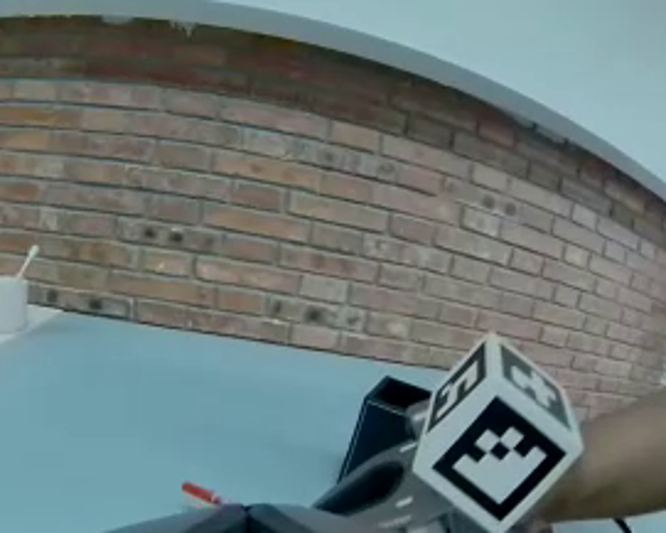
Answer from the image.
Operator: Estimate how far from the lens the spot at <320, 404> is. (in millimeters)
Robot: ~562 mm
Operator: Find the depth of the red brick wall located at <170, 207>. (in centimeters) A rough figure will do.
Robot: ~71 cm
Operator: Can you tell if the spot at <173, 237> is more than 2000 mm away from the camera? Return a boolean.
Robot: False
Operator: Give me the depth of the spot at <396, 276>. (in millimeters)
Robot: ~867 mm
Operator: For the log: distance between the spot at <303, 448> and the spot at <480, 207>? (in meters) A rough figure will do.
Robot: ~0.71 m
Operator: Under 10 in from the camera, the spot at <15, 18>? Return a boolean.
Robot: False
